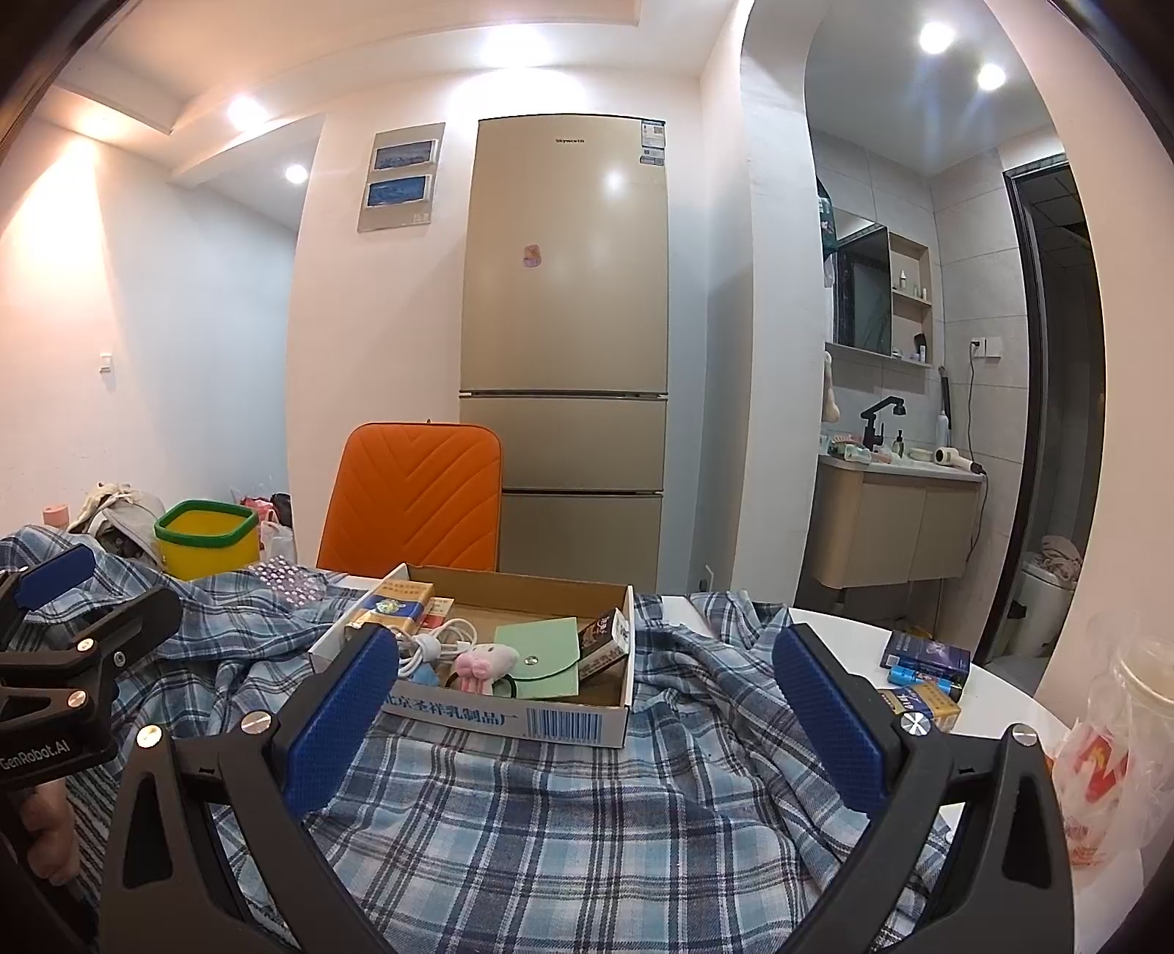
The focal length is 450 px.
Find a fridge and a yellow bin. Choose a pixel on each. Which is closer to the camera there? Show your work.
Fridge: pixel (564, 319), depth: about 103.7 cm
Yellow bin: pixel (205, 538), depth: about 35.8 cm
Compare the depths: 35.8 < 103.7
Closer: yellow bin
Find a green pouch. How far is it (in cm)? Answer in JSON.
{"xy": [548, 643], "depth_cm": 33.8}
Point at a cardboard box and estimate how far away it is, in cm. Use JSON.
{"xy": [491, 601], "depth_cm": 44.6}
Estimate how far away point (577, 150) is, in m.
0.934
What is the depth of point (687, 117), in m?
1.332
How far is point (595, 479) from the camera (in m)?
1.122
